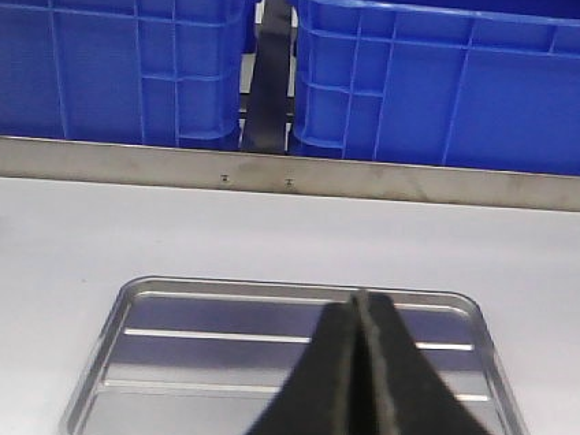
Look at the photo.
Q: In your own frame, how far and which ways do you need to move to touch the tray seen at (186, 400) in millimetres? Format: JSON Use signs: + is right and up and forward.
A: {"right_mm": -86, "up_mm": -166, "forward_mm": 188}
